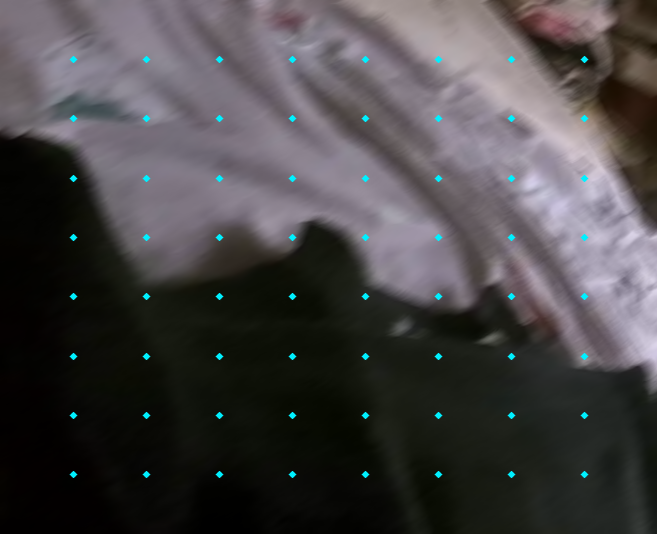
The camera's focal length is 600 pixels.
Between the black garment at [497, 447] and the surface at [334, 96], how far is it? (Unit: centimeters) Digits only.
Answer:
25.4
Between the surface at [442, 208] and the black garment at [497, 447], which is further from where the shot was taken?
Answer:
surface at [442, 208]
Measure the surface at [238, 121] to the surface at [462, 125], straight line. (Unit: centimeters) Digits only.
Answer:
30.3
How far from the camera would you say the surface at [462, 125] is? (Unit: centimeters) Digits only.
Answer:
53.4
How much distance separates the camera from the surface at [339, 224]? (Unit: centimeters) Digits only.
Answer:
28.7
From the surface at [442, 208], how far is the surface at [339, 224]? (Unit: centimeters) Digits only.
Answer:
11.1
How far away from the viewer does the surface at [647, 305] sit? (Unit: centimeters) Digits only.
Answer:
61.0
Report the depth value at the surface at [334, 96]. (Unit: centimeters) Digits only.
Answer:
39.8
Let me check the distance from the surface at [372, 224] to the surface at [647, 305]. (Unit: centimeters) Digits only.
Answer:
45.9
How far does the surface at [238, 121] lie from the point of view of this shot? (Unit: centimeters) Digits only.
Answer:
28.9
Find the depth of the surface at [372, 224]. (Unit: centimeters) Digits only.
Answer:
30.6
